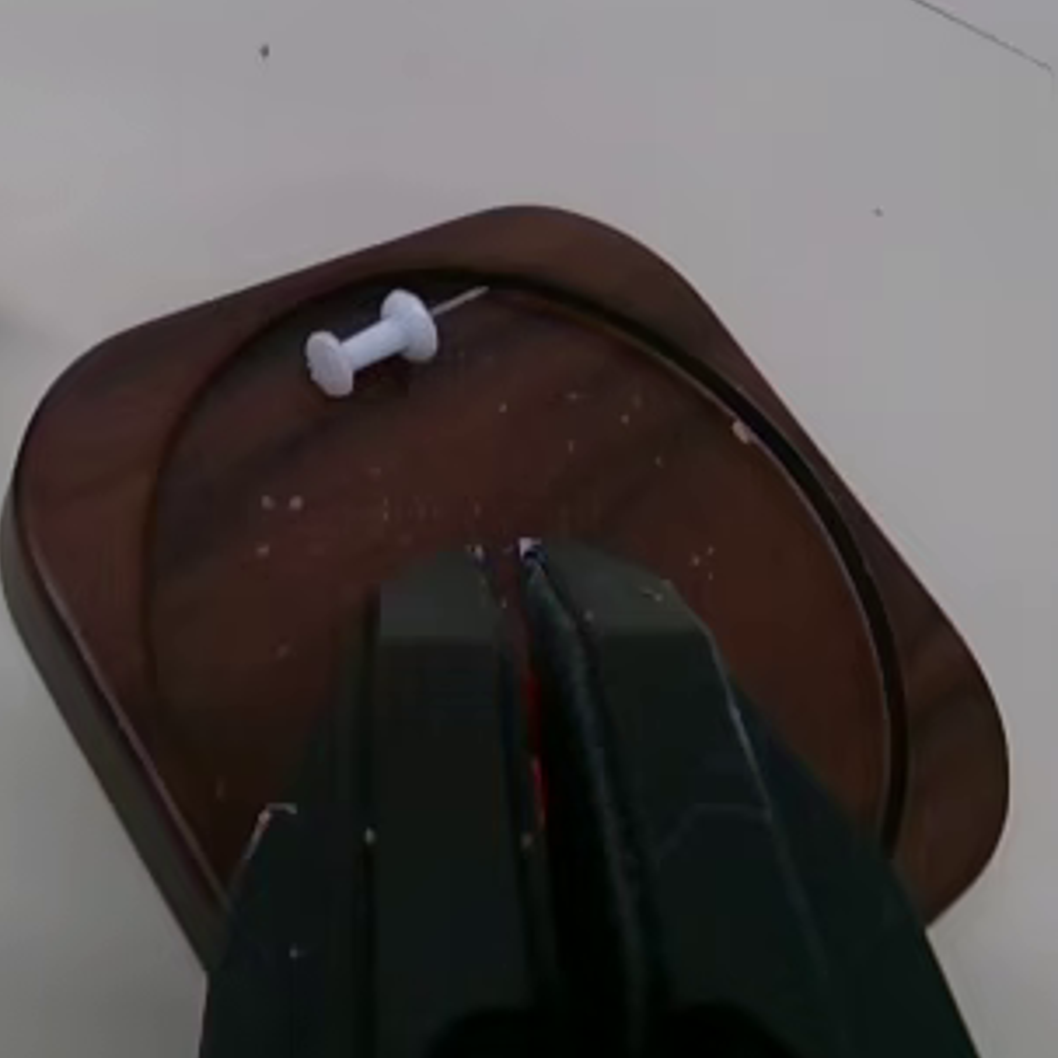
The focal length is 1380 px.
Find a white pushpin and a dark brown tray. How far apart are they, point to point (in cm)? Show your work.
White pushpin: pixel (371, 354), depth: about 14.8 cm
Dark brown tray: pixel (766, 525), depth: about 16.1 cm
Gap across the image: about 5.0 cm
Depth gap = 16.1 - 14.8 = 1.3 cm
Total distance = sqrt(gap across the image^2 + depth gap^2) = sqrt(5.0^2 + 1.3^2) = 5.2 cm
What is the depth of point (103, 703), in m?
0.121
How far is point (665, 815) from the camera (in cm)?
6.5
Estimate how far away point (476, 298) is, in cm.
16.1
